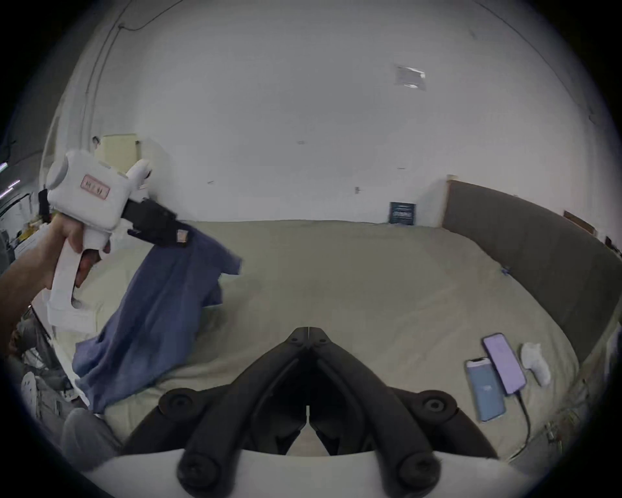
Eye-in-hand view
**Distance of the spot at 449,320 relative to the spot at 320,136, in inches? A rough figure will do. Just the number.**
42

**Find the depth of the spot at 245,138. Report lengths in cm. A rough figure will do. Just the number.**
98

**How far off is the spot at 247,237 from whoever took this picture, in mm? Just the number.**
843

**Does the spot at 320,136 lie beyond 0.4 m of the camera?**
yes

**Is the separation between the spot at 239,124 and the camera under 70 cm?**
no

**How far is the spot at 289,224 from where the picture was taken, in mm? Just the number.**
1020

